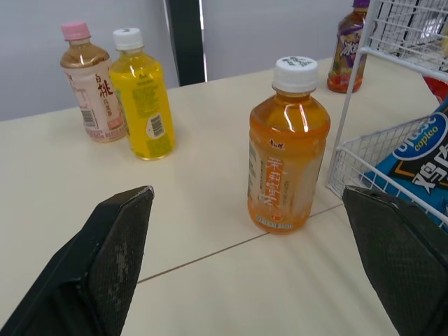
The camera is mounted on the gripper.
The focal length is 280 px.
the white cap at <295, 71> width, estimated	1.1 inches
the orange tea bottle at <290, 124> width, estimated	2.3 inches
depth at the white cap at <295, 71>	7.2 inches
